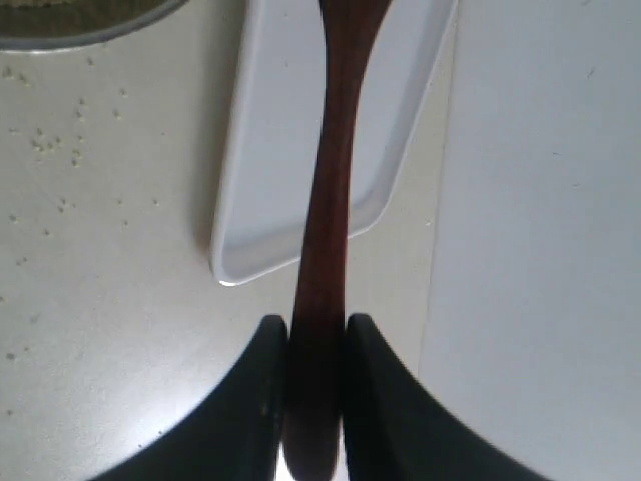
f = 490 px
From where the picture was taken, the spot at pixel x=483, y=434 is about 767 mm away.
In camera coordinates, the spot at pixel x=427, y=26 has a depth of 356 mm.
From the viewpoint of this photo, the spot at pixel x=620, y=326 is 454 mm away.
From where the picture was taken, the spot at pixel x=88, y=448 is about 282 mm away.
